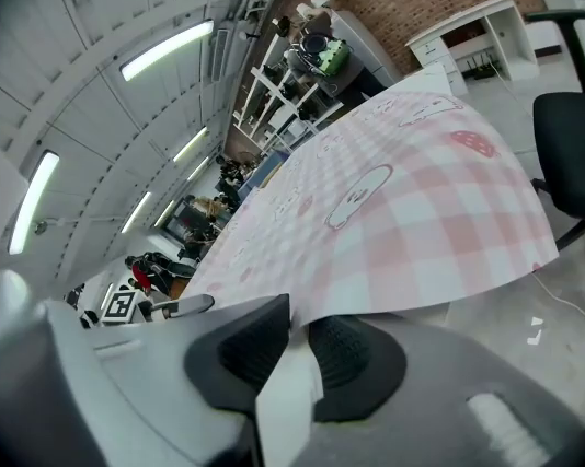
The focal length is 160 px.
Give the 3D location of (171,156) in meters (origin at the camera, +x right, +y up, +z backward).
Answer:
(-3.400, 2.044, -3.739)

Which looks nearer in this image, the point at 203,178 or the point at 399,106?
the point at 399,106

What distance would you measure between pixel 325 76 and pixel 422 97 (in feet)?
5.079

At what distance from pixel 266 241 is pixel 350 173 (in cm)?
18.0

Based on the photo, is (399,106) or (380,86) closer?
(399,106)

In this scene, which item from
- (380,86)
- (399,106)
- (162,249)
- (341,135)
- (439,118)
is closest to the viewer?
(439,118)

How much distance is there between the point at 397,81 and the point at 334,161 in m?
2.175

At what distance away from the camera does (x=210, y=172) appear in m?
5.111

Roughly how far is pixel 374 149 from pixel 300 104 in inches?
108.88

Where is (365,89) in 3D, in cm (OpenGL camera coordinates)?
(67.8, 134.0, -112.5)

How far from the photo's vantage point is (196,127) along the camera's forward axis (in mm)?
3685

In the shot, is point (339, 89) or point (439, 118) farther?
point (339, 89)

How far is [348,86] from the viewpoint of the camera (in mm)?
1153

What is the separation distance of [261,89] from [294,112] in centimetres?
103.7

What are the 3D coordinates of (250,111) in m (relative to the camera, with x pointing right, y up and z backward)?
(-1.005, 2.795, -3.158)

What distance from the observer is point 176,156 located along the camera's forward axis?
334.4 cm

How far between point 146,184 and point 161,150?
1.112 m

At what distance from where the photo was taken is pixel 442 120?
11.6 cm

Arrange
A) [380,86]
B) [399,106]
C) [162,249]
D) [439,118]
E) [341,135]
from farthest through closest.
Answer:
[162,249], [380,86], [341,135], [399,106], [439,118]

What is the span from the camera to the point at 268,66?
1.865 metres

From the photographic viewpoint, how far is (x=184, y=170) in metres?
4.697

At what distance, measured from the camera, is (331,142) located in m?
0.388

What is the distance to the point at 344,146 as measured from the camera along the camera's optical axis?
297 millimetres
